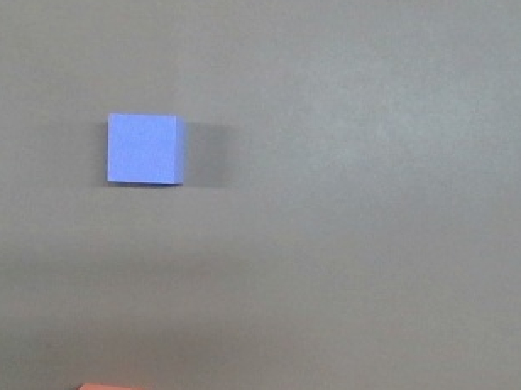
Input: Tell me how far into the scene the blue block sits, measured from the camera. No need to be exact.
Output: About 22 inches.
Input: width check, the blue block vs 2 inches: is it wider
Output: Yes
